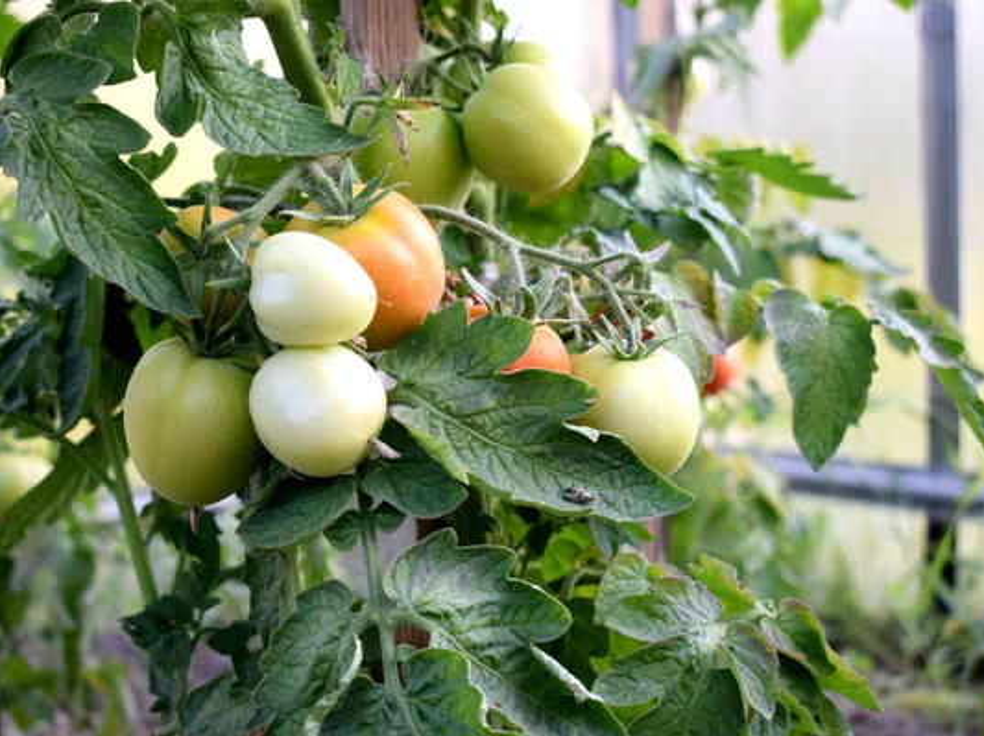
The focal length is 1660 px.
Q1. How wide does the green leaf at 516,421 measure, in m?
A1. The green leaf at 516,421: about 0.08 m.

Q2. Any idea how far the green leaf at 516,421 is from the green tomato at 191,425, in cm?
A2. I get 13 cm.

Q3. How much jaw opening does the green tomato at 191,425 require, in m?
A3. Approximately 0.05 m.

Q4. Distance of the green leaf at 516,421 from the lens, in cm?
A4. That's 66 cm.

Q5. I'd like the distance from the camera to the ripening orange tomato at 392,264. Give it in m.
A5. 0.66 m.

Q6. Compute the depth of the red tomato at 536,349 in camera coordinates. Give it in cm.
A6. 69 cm from the camera.

